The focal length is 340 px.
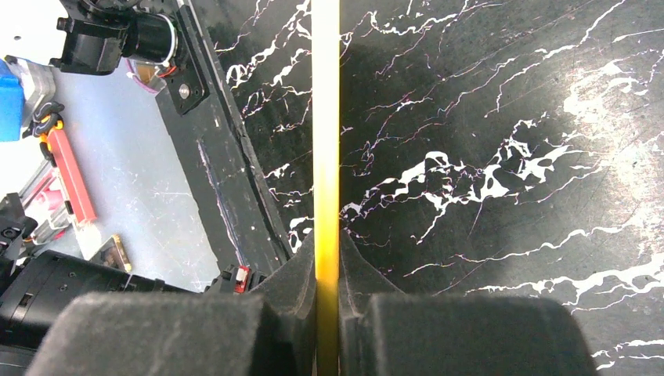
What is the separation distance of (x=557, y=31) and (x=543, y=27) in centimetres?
1.0

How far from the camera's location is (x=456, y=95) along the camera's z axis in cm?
28.9

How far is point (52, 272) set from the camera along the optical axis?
19.3cm

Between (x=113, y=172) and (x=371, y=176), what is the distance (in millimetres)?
535

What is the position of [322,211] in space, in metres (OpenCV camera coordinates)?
(-0.003, 0.005, 0.085)

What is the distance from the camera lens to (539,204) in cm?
26.9

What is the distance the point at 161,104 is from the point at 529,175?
1.636 ft

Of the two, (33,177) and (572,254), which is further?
(33,177)

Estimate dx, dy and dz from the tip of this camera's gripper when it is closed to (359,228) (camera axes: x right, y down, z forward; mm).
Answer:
(36, 22, 214)

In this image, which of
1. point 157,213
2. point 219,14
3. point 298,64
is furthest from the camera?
point 157,213

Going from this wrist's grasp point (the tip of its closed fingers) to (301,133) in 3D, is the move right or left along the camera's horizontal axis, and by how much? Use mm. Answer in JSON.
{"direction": "left", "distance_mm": 27}

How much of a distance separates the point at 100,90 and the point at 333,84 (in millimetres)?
691

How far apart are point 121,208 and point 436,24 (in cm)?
62.6

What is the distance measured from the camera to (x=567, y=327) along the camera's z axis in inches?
1.28

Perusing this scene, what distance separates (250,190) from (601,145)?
363 mm

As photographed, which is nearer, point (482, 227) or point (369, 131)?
point (482, 227)

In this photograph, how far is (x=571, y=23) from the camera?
9.44 inches

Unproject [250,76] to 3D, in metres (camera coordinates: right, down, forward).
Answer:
(-0.100, -0.139, 0.410)

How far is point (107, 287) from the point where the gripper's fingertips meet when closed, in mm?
146

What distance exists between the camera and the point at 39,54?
341mm

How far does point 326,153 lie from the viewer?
82 millimetres

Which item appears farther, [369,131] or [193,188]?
[193,188]

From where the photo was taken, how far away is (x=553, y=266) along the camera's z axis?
0.889 ft

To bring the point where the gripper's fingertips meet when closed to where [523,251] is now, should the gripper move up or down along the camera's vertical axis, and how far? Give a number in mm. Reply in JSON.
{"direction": "down", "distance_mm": 32}

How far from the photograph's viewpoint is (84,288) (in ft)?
0.648

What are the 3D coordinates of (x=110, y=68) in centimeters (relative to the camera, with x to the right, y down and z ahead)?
(-26.4, -14.6, 39.9)

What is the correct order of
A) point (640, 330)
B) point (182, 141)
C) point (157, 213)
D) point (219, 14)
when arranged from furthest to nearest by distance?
1. point (157, 213)
2. point (182, 141)
3. point (219, 14)
4. point (640, 330)
